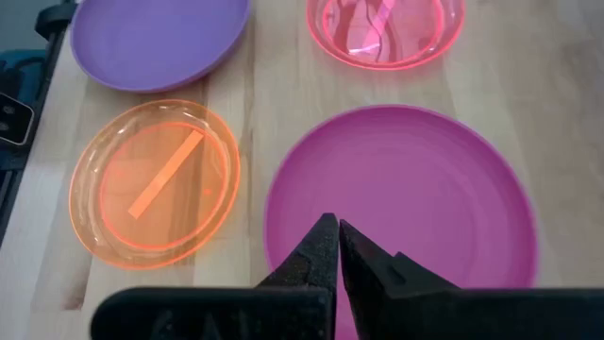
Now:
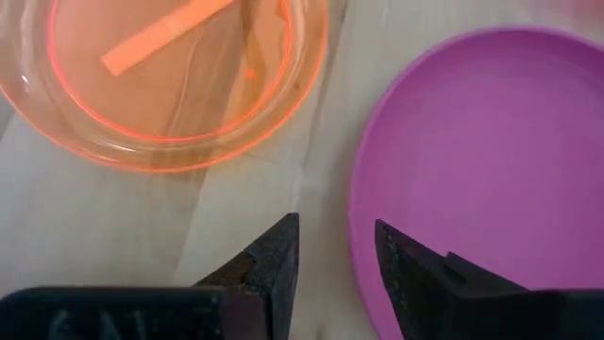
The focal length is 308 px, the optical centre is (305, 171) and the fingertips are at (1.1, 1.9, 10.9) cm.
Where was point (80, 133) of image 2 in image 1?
[126, 257]
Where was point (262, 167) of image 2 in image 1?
[226, 243]
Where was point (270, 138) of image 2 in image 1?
[224, 223]
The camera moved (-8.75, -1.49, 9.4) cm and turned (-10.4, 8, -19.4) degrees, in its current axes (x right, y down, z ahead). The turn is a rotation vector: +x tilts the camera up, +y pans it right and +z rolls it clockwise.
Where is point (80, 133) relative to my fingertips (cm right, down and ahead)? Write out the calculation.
Same point in image 1: (126, 257)
Lens distortion: small
Without the rotation = (126, 257) rotated by (10.4, -8, 19.4) degrees = (56, 129)
Shift in x = 56 - 80 = -24 px
Pixels from centre = 56 - 305 = -249 px
Depth = (focal length * move right - pixels from centre * move ahead) / shift = (308 * (-8.75) - (-249) * 9.4) / (-24) = (-2695 - (-2340.6)) / (-24) = -354.4 / (-24) = 14.8 cm
Right of the camera = (x - centre x) * depth / focal length = (80 - 305) * 14.8 / 308 = -10.8 cm
Down from the camera = (y - centre y) * depth / focal length = (133 - 171) * 14.8 / 308 = -1.8 cm
Offset = (right, down, depth) - fingertips = (-10.8, -1.8, 14.8) - (1.1, 1.9, 10.9) = (-11.9, -3.7, 3.9) cm
Between the fingers? no
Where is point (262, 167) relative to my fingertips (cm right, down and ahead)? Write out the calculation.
Same point in image 1: (226, 243)
Lens distortion: small
Without the rotation = (226, 243) rotated by (10.4, -8, 19.4) degrees = (170, 151)
Shift in x = 170 - 262 = -92 px
Pixels from centre = 170 - 305 = -135 px
Depth = (focal length * move right - pixels from centre * move ahead) / shift = (308 * (-8.75) - (-135) * 9.4) / (-92) = (-2695 - (-1269)) / (-92) = -1426 / (-92) = 15.5 cm
Right of the camera = (x - centre x) * depth / focal length = (262 - 305) * 15.5 / 308 = -2.2 cm
Down from the camera = (y - centre y) * depth / focal length = (167 - 171) * 15.5 / 308 = -0.2 cm
Offset = (right, down, depth) - fingertips = (-2.2, -0.2, 15.5) - (1.1, 1.9, 10.9) = (-3.3, -2.1, 4.6) cm
Between the fingers? no
